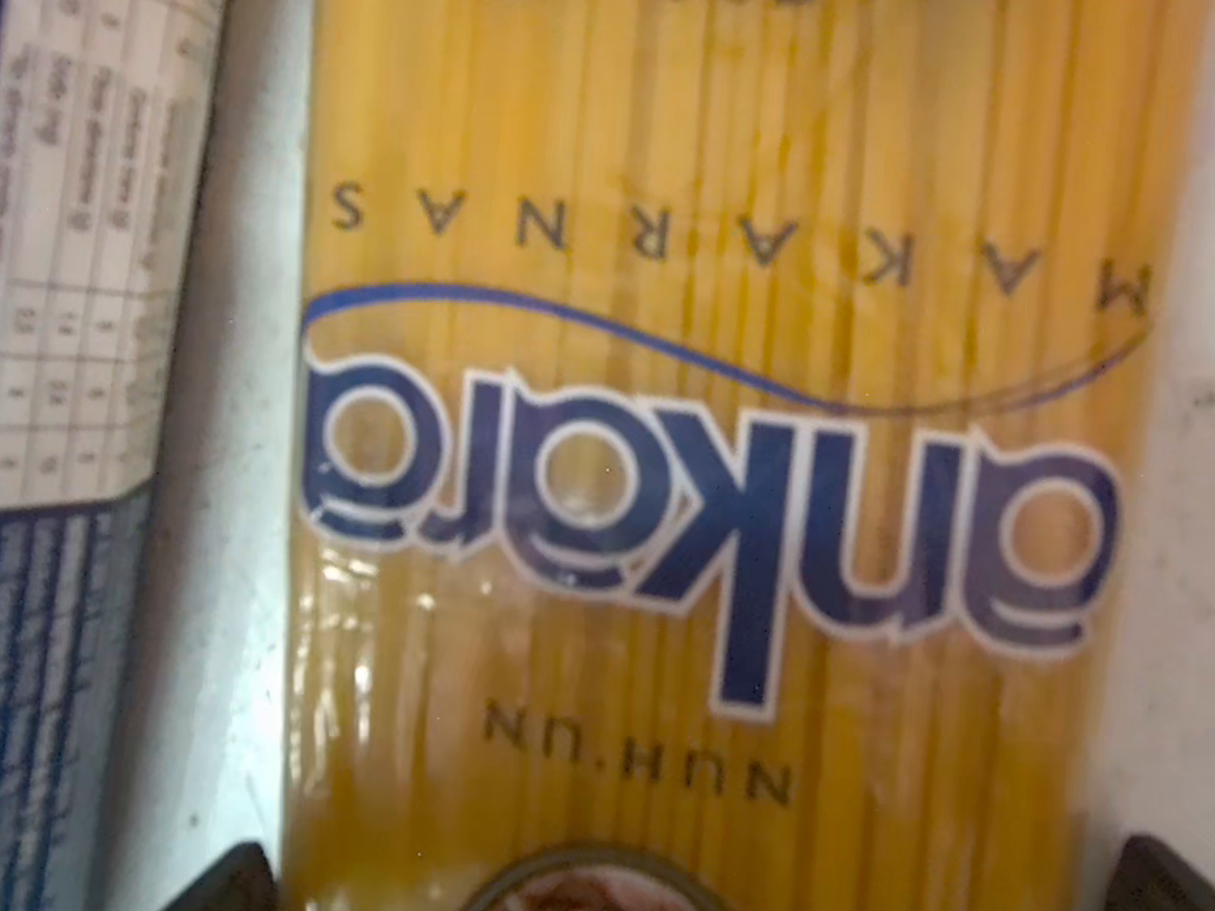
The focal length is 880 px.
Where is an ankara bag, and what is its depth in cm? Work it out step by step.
Pixel: (698, 287)
Edge pixels: (300, 369), (1143, 409)
Span in pixels = √((1143 − 300)² + (409 − 369)²) = 844 px
Real span ≈ 7.5 cm
Distance from the camera = focal length × real span ÷ span in pixels = 880 × 7.5 ÷ 844 = 7.8 cm
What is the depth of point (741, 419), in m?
0.073
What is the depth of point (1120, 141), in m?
0.072
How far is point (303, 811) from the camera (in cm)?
8.3
